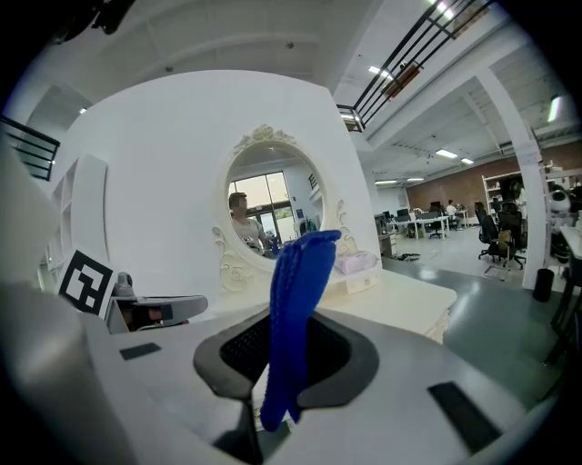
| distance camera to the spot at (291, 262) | 3.4 inches. |
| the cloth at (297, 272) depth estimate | 3.3 inches. |
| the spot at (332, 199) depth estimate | 24.0 inches. |
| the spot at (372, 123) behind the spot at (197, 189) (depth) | 54.6 inches. |
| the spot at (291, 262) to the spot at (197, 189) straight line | 25.8 inches. |
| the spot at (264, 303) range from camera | 17.9 inches. |
